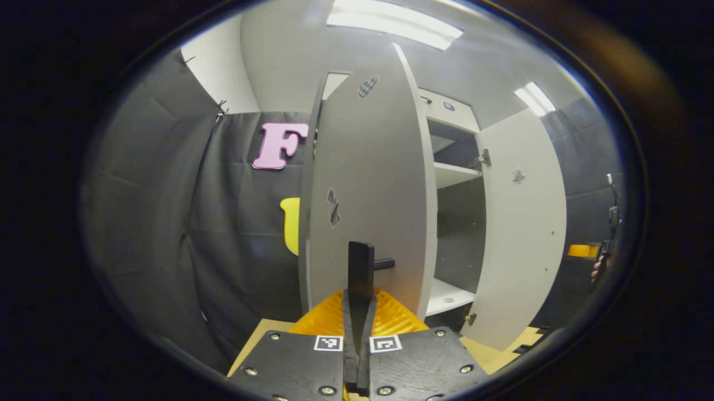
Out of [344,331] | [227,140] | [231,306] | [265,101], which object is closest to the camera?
[344,331]

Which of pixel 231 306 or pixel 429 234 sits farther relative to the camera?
pixel 231 306

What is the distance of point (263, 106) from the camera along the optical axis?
70.98 inches

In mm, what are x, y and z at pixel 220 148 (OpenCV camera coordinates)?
(-725, -333, 712)

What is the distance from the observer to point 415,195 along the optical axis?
0.135 metres

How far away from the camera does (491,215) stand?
0.398 m

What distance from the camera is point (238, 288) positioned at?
625mm

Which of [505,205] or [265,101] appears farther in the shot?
[265,101]

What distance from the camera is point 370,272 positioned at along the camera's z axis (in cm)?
12.1

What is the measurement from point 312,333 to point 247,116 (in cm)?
116.2

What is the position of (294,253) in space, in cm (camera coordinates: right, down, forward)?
(-26.7, 25.3, 72.2)

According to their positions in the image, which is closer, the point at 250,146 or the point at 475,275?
the point at 475,275

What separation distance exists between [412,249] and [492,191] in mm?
439

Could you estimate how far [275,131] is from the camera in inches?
31.83

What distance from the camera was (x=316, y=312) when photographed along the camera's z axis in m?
0.095

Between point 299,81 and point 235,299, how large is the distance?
223.5 cm

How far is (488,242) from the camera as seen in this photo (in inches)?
15.56

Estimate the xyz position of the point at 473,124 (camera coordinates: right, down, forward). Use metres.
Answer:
(0.371, -0.279, 0.415)

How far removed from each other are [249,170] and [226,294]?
0.721 metres

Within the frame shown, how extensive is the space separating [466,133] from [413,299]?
21.84 inches

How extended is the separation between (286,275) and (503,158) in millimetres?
937

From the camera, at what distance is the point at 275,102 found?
175.9 centimetres

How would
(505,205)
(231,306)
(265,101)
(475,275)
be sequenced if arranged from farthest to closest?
(265,101) → (231,306) → (475,275) → (505,205)
